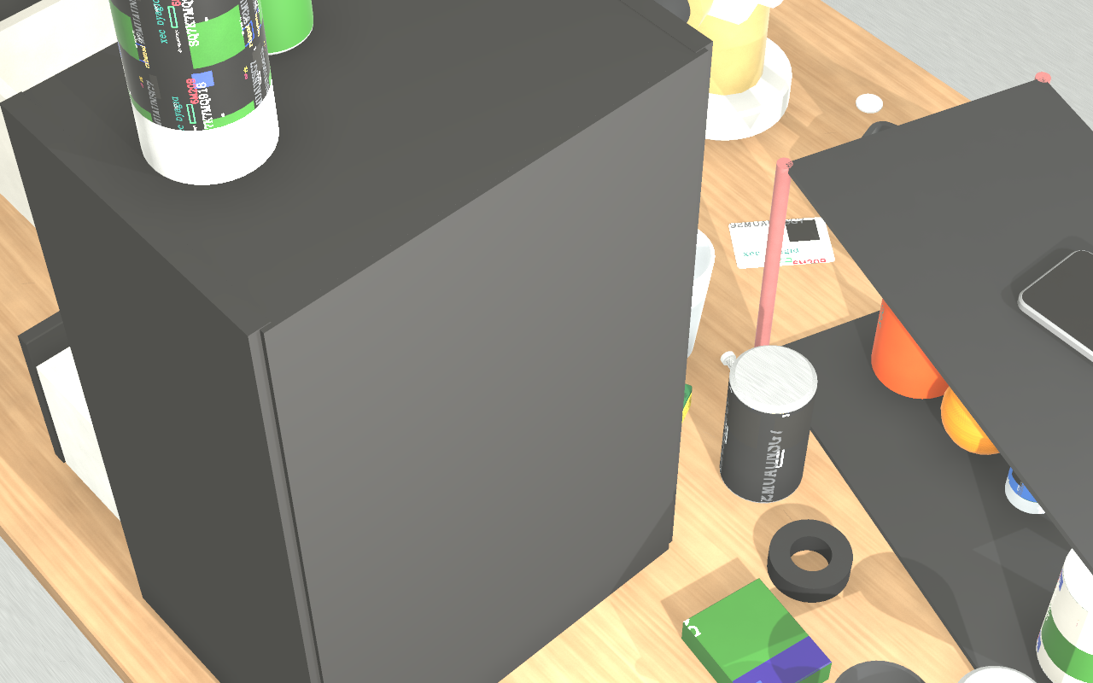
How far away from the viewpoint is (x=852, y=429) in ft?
5.196

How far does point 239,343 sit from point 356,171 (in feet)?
0.408

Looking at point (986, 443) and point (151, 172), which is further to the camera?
point (986, 443)

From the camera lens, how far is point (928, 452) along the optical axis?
156.8 cm

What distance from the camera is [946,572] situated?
4.902ft

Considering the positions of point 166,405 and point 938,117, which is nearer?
point 166,405

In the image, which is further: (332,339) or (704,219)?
(704,219)

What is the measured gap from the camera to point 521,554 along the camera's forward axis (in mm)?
1342

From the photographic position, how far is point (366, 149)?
107.7cm

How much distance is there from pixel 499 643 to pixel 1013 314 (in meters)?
0.430

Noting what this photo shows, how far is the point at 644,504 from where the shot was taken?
143.6cm

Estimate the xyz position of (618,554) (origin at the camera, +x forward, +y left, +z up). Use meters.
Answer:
(1.455, -0.054, -0.158)

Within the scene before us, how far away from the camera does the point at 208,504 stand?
3.970 feet

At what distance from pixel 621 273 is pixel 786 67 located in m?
0.671

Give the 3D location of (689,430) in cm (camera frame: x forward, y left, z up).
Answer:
(159.0, -11.6, -7.2)

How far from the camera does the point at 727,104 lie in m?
1.789

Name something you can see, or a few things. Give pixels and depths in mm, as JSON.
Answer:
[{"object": "box", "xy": [754, 640], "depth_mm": 1432}, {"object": "coin", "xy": [869, 103], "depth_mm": 1838}]

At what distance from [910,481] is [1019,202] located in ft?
0.808
